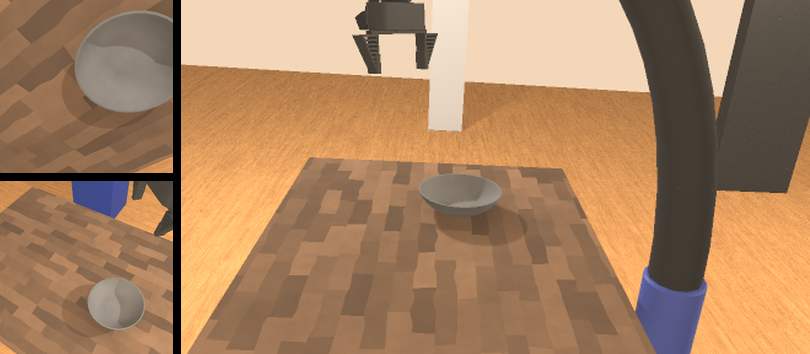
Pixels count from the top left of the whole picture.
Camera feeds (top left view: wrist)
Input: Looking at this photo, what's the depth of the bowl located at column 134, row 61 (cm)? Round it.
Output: ~33cm.
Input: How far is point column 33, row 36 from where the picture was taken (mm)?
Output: ~315mm.
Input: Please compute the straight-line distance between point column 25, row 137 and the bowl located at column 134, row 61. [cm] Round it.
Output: ~24cm.
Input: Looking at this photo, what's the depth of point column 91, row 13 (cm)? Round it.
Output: ~30cm.
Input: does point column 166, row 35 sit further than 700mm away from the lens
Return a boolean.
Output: False
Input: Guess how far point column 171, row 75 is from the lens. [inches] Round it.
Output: ~13in.
